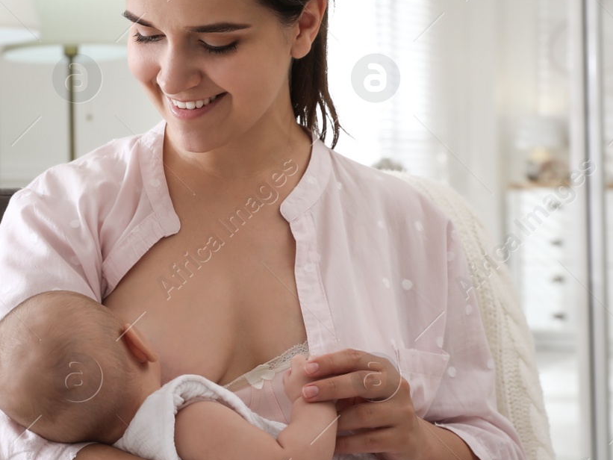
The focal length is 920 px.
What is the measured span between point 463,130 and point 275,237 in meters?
1.98

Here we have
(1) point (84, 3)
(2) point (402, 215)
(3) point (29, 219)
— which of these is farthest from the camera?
(1) point (84, 3)

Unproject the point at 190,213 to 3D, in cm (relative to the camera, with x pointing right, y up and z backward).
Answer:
(-14, 2, -108)

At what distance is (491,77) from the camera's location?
2.92 m

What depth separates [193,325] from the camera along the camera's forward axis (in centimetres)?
100

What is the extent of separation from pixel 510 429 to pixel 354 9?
7.28 feet

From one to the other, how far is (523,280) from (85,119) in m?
1.78

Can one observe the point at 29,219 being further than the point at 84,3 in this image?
No

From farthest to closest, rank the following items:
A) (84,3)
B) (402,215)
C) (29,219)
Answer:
(84,3), (402,215), (29,219)

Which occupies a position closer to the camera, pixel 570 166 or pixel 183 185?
pixel 183 185

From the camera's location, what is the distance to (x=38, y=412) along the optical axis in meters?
0.87

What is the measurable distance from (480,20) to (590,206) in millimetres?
666

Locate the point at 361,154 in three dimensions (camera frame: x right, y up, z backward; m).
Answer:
(0.18, 0.25, -3.11)

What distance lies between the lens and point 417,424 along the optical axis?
0.96 m

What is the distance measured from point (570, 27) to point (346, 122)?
76cm

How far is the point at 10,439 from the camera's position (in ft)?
2.86

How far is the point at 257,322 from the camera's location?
1.03 m

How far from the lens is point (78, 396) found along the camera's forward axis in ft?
2.88

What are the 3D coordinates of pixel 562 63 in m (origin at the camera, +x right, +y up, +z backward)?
(0.78, 0.51, -2.87)

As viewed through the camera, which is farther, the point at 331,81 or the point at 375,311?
the point at 331,81

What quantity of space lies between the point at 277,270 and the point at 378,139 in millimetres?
2055

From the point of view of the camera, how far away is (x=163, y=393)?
2.91ft

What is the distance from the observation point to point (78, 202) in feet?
3.34
